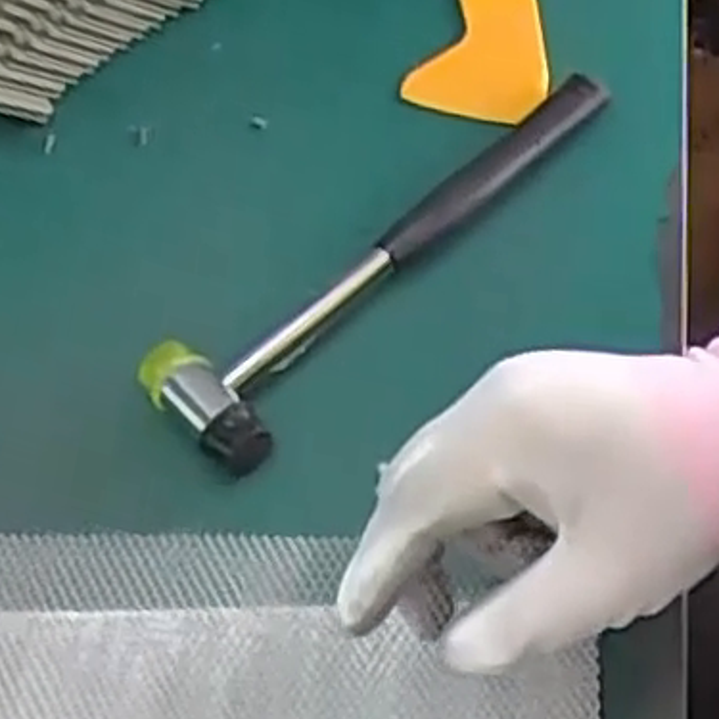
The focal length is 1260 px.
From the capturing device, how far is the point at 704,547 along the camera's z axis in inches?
14.55

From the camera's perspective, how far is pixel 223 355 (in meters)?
0.583

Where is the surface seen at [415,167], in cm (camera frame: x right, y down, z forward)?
(2.6, -9.0, 58.2)

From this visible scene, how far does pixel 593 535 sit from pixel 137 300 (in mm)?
299

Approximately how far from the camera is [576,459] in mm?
365

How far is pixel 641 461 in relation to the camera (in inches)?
14.52

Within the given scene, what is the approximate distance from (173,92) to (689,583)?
14.78 inches

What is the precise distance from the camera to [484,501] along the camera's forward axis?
1.197ft

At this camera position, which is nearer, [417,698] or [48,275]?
[417,698]

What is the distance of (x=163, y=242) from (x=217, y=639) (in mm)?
216

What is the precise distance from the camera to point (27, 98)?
61.2 centimetres

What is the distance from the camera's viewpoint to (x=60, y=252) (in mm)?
606

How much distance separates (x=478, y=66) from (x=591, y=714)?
306mm

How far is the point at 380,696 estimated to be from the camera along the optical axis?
1.445ft

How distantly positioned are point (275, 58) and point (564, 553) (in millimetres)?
357

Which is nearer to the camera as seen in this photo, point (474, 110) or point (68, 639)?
point (68, 639)

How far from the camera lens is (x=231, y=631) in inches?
17.59

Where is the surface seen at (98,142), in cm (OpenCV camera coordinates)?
(-12.6, -10.6, 61.8)

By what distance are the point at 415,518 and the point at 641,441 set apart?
2.79 inches

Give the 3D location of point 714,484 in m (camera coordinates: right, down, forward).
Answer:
(0.105, 0.037, 0.369)
